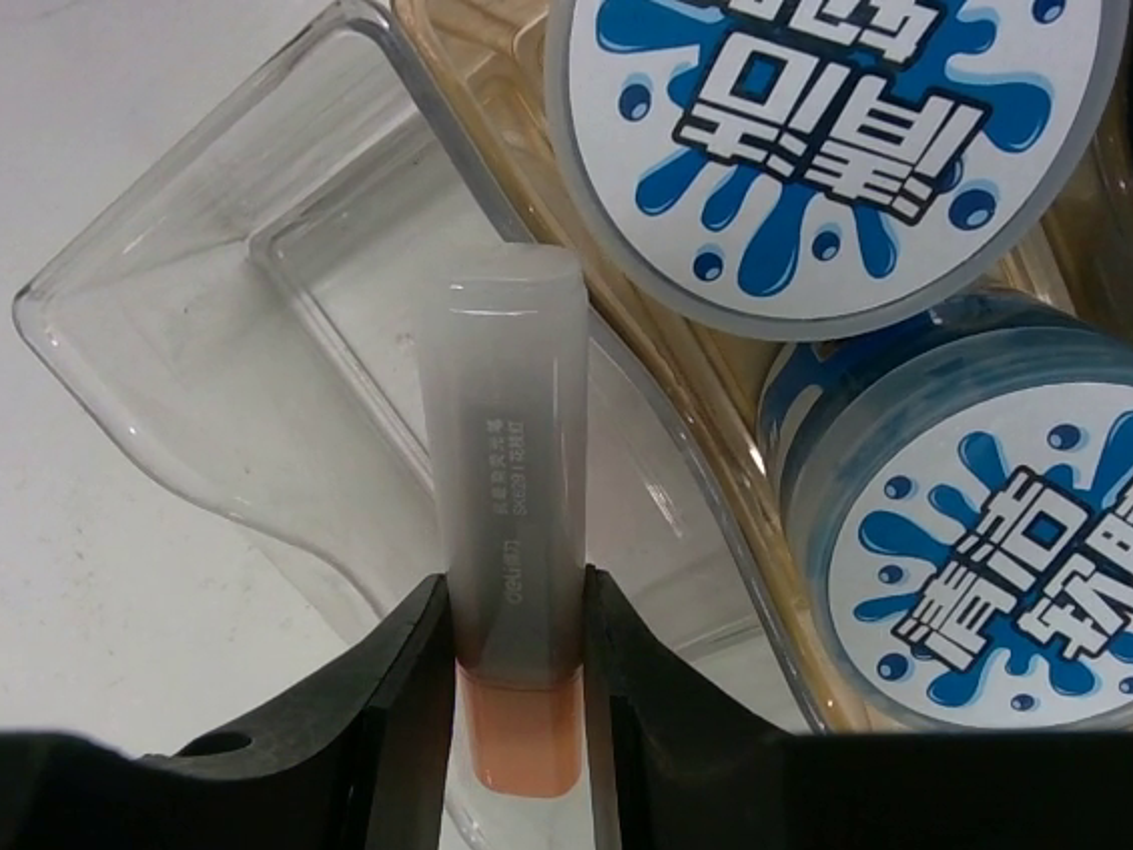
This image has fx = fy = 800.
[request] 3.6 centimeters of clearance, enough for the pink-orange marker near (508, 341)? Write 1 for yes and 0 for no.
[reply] 1
